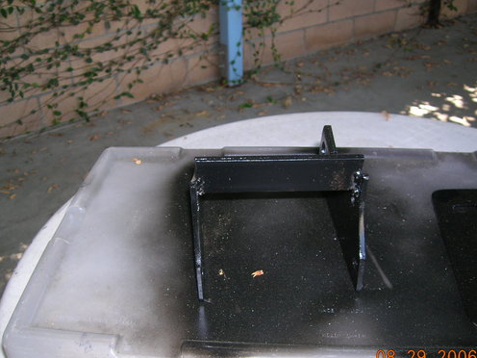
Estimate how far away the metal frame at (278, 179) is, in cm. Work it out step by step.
Edge pixels: (190, 210), (364, 210)
Real size ≈ 16.7 cm
Size in pixels = 364 - 190 = 174 px
Focal length ≈ 530 px
Depth = focal length × real size / size in pixels = 530 × 16.7 / 174 = 50.9 cm
